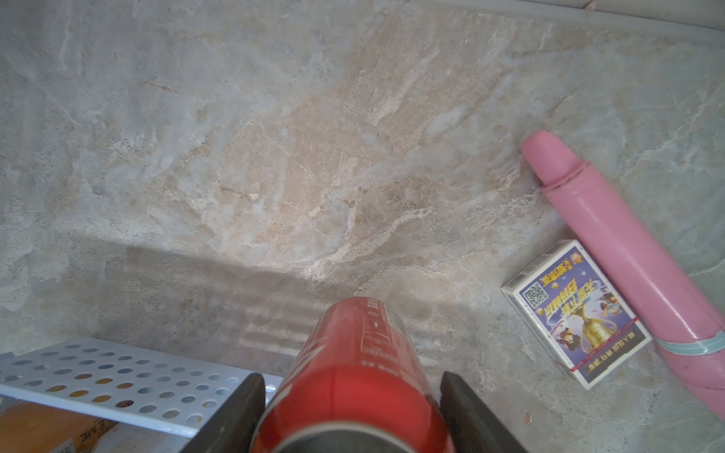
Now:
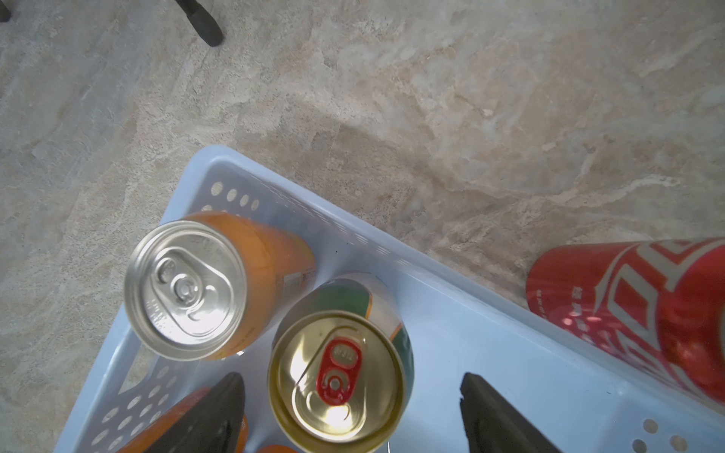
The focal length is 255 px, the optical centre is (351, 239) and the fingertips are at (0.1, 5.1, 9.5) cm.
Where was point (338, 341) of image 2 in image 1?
out of view
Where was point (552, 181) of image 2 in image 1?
[327, 242]
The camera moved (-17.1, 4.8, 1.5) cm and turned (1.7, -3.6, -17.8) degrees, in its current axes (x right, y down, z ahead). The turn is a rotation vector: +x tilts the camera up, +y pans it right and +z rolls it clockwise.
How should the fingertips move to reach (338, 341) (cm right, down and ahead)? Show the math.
Same point in image 1: out of view, so can't triangulate
Estimated depth ≈ 10.0 cm
Right of the camera ≈ -0.5 cm
Down from the camera ≈ 3.7 cm
From the fingertips = (right, down, depth) − fingertips = (-0.5, 3.7, 10.0) − (0.1, 5.1, 9.5) = (-0.6, -1.4, 0.5) cm
Between the fingers? maybe
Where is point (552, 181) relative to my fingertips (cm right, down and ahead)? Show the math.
Same point in image 1: (327, 242)
Lens distortion: small
With the camera's turn undone = (327, 242) rotated by (-1.7, 3.6, 17.8) degrees = (342, 244)
Shift in x = 342 − 552 = -210 px
Pixels from centre = 342 − 351 = -9 px
Depth = (focal length × move right − pixels from centre × move ahead) / shift = (255 × (-17.1) − (-9) × 1.5) / (-210) = (-4360.5 − (-13.5)) / (-210) = -4347 / (-210) = 20.7 cm
Right of the camera ≈ 16.4 cm
Down from the camera ≈ -4.4 cm
From the fingertips = (right, down, depth) − fingertips = (16.4, -4.4, 20.7) − (0.1, 5.1, 9.5) = (16.3, -9.5, 11.2) cm
Between the fingers? no
